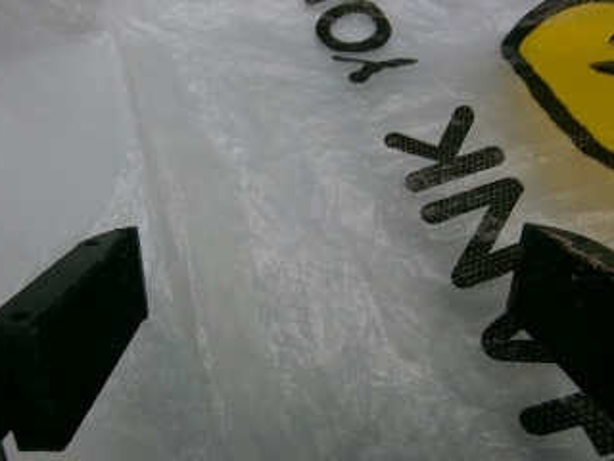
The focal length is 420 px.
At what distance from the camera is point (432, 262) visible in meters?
0.118

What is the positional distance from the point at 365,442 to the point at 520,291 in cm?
4.9

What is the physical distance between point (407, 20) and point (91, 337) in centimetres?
15.5

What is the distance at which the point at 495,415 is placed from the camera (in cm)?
10.2

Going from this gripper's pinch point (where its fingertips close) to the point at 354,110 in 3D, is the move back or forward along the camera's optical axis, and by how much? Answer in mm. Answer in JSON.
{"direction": "forward", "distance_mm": 30}

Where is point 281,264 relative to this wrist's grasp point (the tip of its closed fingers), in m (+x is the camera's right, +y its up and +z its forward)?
(-0.011, -0.003, 0.005)

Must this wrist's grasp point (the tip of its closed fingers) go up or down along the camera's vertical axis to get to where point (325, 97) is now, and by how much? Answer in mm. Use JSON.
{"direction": "up", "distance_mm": 53}

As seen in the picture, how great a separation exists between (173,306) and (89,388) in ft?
0.140

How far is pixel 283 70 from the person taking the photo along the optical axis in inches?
5.88

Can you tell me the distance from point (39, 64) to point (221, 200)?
98mm

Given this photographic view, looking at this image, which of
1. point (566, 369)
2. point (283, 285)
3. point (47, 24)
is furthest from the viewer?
point (47, 24)

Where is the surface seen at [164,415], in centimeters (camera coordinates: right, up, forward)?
(-3.5, -4.5, 9.9)

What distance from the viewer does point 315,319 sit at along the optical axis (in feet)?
0.361

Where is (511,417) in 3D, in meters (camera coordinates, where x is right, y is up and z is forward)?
(0.049, -0.045, 0.102)

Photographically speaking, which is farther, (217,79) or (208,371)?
(217,79)

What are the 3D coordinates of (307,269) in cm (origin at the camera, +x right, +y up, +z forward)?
(0.0, -1.1, 11.6)

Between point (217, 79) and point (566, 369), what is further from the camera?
point (217, 79)

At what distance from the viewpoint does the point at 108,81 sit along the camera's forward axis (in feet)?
0.491

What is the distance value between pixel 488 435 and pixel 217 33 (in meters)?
0.158

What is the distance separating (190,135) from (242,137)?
1.8 cm

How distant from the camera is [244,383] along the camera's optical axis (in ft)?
0.339

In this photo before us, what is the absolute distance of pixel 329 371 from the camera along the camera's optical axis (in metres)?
0.104

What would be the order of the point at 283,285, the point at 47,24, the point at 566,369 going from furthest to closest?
the point at 47,24 > the point at 283,285 > the point at 566,369

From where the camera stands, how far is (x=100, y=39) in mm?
160

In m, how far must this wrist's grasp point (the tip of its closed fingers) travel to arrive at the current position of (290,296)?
0.014

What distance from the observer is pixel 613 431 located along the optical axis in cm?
10.0
